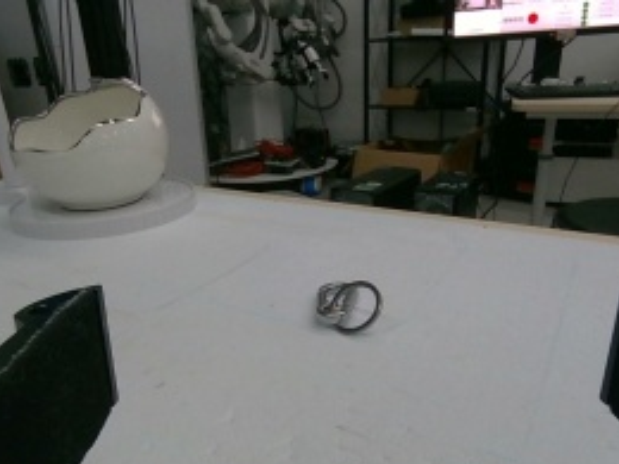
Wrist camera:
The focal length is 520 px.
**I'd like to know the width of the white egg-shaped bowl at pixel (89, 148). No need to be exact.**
Roughly 122 millimeters.

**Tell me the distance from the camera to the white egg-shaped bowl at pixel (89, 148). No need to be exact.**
Roughly 409 millimeters.

